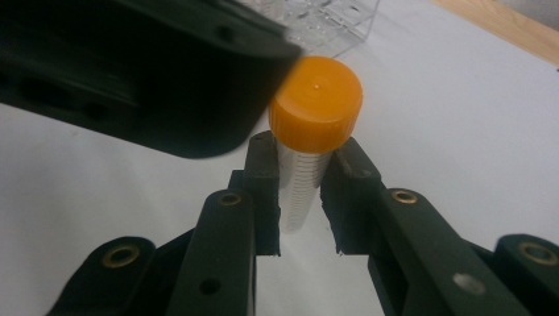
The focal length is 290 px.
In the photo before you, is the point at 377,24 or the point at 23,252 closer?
the point at 23,252

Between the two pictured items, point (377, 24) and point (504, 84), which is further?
point (377, 24)

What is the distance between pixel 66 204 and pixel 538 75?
0.418 m

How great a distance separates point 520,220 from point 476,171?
0.042 meters

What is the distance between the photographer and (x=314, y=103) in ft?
0.174

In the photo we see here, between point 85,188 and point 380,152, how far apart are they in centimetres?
22.4

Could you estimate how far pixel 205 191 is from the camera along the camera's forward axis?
20.8cm

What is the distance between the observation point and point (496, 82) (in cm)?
26.6

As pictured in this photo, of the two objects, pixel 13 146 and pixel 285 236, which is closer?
pixel 285 236

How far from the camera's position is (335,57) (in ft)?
0.924

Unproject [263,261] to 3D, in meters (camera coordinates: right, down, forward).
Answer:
(-0.010, 0.066, 0.183)

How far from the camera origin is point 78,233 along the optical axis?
0.628ft

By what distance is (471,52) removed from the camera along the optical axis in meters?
0.287

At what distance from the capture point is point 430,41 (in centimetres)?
29.5

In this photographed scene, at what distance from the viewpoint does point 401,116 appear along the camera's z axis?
0.803 feet

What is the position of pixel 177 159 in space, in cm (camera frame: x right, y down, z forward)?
(-7.8, 0.2, 22.1)

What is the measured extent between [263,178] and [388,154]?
0.578 feet

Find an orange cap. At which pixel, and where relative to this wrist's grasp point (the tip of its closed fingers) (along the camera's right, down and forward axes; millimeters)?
[317, 99], offset (-2, -17, -59)
